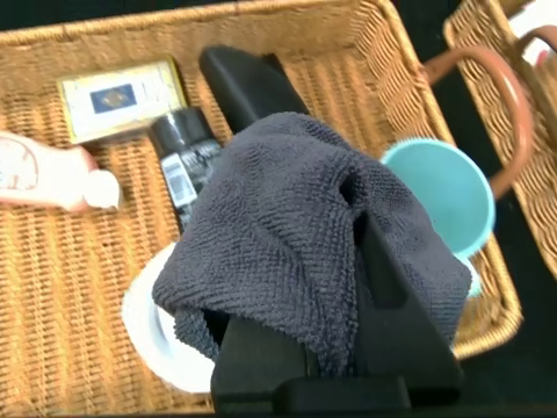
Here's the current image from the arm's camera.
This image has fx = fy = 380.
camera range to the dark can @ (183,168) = 28.2 centimeters.
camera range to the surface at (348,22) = 34.2 centimeters.
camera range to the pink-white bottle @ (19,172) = 27.5 centimeters.
